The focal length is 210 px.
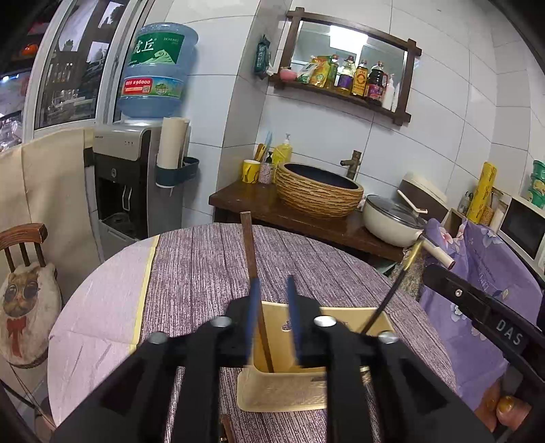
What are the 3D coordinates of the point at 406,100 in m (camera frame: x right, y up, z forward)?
(0.699, 0.673, 0.777)

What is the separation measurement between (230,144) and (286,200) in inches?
13.21

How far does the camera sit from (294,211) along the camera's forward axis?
801mm

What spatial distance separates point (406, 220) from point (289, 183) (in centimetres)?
45.9

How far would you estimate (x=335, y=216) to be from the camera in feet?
2.558

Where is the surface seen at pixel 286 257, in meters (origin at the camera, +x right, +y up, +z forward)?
(0.033, -0.071, 0.516)

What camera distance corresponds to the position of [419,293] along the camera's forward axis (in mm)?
658

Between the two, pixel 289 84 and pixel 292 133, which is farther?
pixel 292 133

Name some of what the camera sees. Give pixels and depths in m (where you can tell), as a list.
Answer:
- brown wooden chopstick (248, 245)
- cream utensil holder (282, 391): 0.139 m
- gold band (413, 257)
- white pot (391, 222): 0.661 m
- water dispenser (136, 177)
- woven basin (318, 190): 0.706 m

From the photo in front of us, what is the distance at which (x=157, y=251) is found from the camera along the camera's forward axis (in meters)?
0.410

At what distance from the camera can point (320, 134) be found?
1.006 m

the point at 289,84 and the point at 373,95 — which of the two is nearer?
the point at 373,95

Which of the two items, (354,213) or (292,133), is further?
(292,133)

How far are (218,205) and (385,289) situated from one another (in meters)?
0.640

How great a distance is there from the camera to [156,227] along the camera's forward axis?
0.738 metres

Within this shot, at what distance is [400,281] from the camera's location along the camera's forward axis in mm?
188

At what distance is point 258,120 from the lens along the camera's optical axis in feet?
3.319

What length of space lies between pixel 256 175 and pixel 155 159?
1.735 feet
